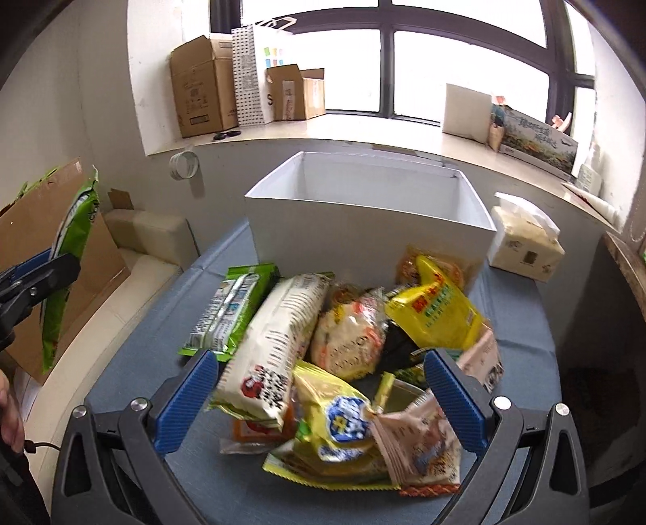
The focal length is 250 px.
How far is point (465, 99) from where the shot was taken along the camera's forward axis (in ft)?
1.688

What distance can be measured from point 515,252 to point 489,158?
0.294 metres

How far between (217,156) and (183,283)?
40.8cm

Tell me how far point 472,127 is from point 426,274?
2.311 feet

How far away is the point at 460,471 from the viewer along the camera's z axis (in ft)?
0.483

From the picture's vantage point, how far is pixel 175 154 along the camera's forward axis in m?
0.604

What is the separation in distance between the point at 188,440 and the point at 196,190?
0.705 metres

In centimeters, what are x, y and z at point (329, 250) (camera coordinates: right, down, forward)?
(1.3, -3.3, 28.9)

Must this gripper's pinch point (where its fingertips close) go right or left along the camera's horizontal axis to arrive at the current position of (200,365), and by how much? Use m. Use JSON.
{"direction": "left", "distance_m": 0.050}

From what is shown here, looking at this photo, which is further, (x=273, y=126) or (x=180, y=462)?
(x=273, y=126)

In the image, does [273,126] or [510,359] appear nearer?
[510,359]

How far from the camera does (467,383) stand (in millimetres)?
76

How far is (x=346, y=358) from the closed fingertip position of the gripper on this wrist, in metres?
0.084

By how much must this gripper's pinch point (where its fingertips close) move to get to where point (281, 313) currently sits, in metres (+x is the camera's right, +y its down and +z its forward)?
(-0.033, -0.008, 0.083)

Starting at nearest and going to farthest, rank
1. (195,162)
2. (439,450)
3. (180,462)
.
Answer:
(439,450) → (180,462) → (195,162)

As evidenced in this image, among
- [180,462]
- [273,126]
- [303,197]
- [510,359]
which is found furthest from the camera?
[273,126]

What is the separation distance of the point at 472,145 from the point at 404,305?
24.74 inches

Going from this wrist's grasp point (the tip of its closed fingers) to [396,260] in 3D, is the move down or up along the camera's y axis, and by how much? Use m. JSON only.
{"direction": "up", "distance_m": 0.058}

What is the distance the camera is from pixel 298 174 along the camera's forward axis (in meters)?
0.413

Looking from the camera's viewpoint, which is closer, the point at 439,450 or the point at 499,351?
the point at 439,450

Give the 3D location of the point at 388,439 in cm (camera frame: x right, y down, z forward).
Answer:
(4.7, 10.8, 13.7)

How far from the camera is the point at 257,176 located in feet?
1.871

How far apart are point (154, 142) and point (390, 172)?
0.832 metres

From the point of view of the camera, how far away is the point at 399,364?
8.33 inches

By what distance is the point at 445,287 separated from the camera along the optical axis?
0.725ft

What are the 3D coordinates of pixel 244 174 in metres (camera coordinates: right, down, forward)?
(-0.190, -0.271, 0.579)

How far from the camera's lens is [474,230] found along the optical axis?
216mm
